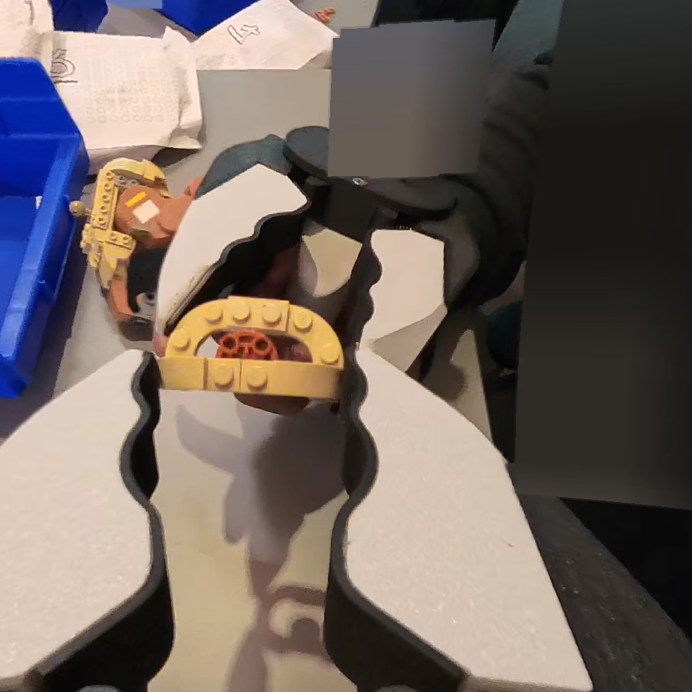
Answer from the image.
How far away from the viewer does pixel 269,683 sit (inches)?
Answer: 10.2 in
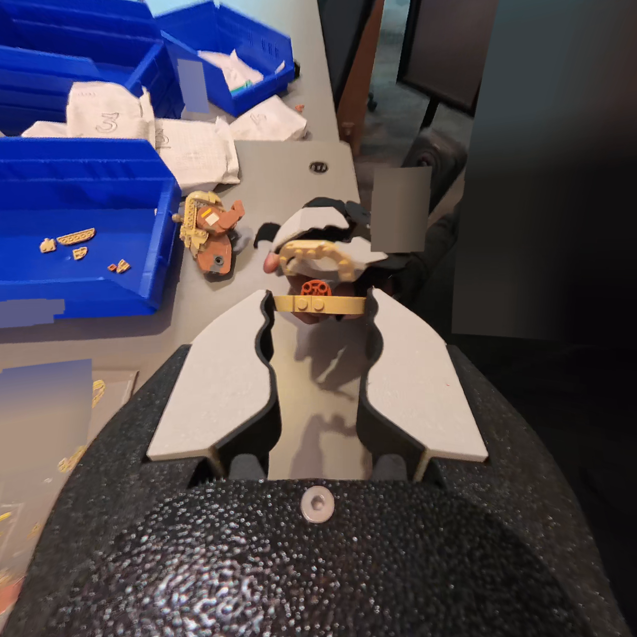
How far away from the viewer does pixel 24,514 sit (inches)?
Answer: 10.3 in
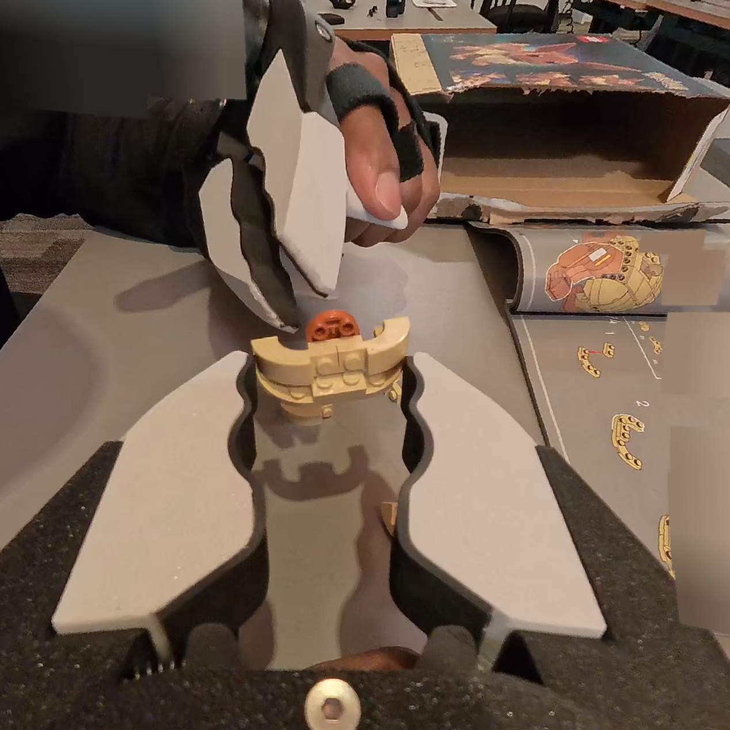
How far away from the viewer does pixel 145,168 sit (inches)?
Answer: 12.9 in
